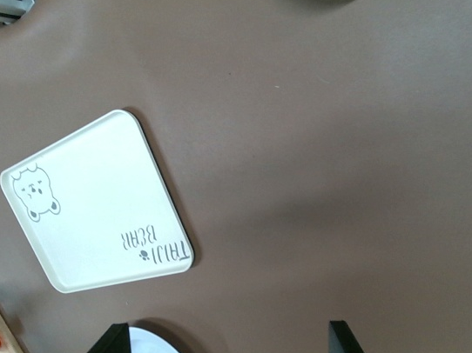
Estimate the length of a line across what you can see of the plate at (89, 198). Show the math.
True span ≈ 26.7 cm
Opposite edges: (62, 139), (132, 280)
Span in pixels = sqrt((132 - 62)^2 + (280 - 139)^2) = 157 px
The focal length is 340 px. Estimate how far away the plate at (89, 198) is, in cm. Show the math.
Depth = focal length * true span / span in pixels = 340 * 26.7 / 157 = 57.8 cm
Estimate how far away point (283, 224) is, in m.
0.45
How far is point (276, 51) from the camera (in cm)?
38.3
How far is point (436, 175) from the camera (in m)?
0.36
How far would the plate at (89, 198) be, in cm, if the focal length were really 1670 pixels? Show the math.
Depth = focal length * true span / span in pixels = 1670 * 26.7 / 157 = 284.0 cm
